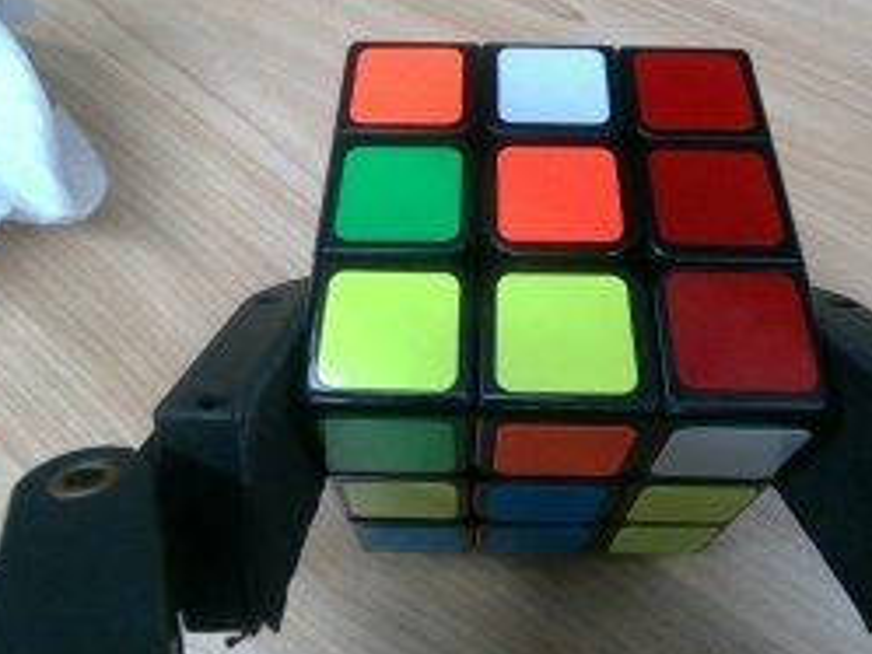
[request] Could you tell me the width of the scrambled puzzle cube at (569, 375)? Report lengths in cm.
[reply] 4.8 cm
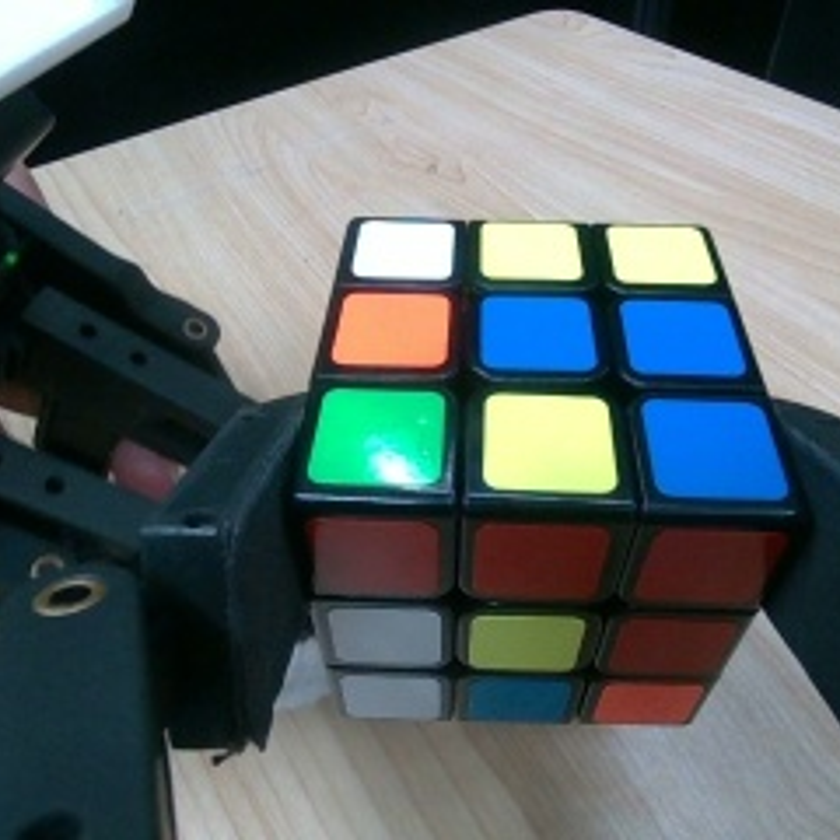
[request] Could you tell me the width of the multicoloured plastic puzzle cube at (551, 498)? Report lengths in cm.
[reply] 5.2 cm
